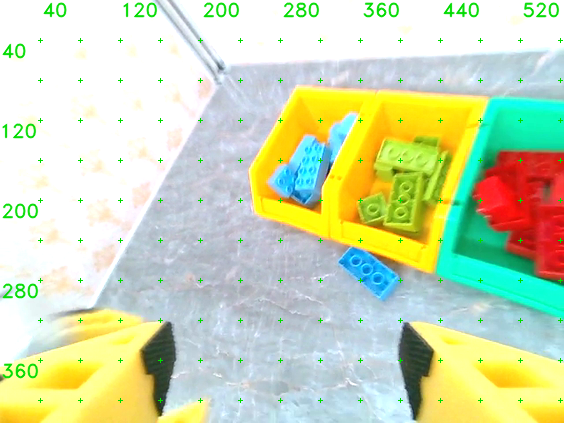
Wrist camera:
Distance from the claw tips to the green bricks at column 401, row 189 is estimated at 12.8 inches.
